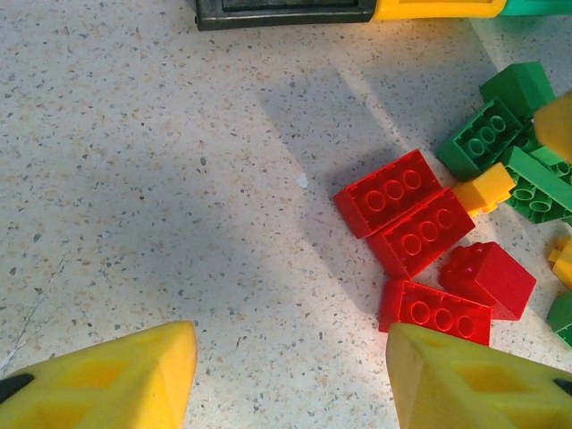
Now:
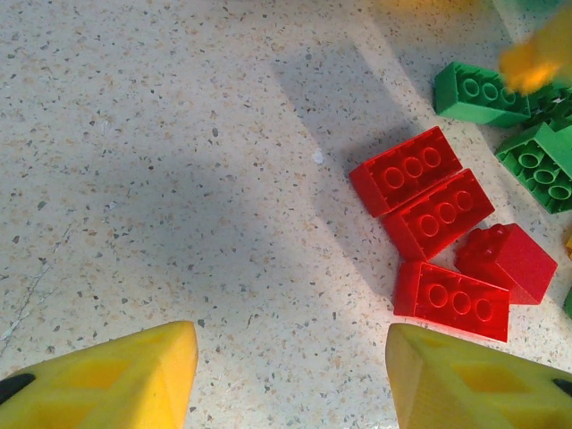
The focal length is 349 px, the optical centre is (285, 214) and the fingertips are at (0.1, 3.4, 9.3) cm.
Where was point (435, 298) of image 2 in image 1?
[418, 316]
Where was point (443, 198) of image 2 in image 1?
[425, 217]
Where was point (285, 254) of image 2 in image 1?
[272, 277]
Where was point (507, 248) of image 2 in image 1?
[486, 266]
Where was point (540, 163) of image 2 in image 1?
[517, 183]
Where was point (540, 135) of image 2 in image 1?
[513, 160]
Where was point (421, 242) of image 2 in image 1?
[404, 261]
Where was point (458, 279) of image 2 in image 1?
[441, 296]
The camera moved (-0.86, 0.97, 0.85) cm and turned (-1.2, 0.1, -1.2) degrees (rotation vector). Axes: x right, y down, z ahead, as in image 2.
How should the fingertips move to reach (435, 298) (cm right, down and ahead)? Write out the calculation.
Match in image 1: (418, 316)
Lens distortion: small
With the camera's turn undone = (418, 316) rotated by (1.2, -0.1, 1.2) degrees = (414, 311)
Disparity in x = 414 - 435 = -21 px
Pixels from centre = 414 - 285 = 129 px
Depth = (focal length * move right - pixels from centre * move ahead) / disparity = (349 * (-0.86) - 129 * 0.85) / (-21) = (-300.14 - 109.65) / (-21) = -409.79 / (-21) = 19.5 cm
Right of the camera = (x - centre x) * depth / focal length = (435 - 285) * 19.5 / 349 = 8.4 cm
Down from the camera = (y - centre y) * depth / focal length = (298 - 214) * 19.5 / 349 = 4.7 cm
From the fingertips = (right, down, depth) - fingertips = (8.4, 4.7, 19.5) - (0.1, 3.4, 9.3) = (8.3, 1.3, 10.2) cm
Would the fingertips close on that exact spot? no
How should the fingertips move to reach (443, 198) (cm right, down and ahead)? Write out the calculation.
Match in image 1: (425, 217)
Lens distortion: small
With the camera's turn undone = (425, 217) rotated by (1.2, -0.1, 1.2) degrees = (424, 213)
Disparity in x = 424 - 443 = -19 px
Pixels from centre = 424 - 285 = 139 px
Depth = (focal length * move right - pixels from centre * move ahead) / disparity = (349 * (-0.86) - 139 * 0.85) / (-19) = (-300.14 - 118.15) / (-19) = -418.29 / (-19) = 22.0 cm
Right of the camera = (x - centre x) * depth / focal length = (443 - 285) * 22.0 / 349 = 10.0 cm
Down from the camera = (y - centre y) * depth / focal length = (198 - 214) * 22.0 / 349 = -1.0 cm
From the fingertips = (right, down, depth) - fingertips = (10.0, -1.0, 22.0) - (0.1, 3.4, 9.3) = (9.9, -4.4, 12.7) cm
Would the fingertips close on that exact spot? no
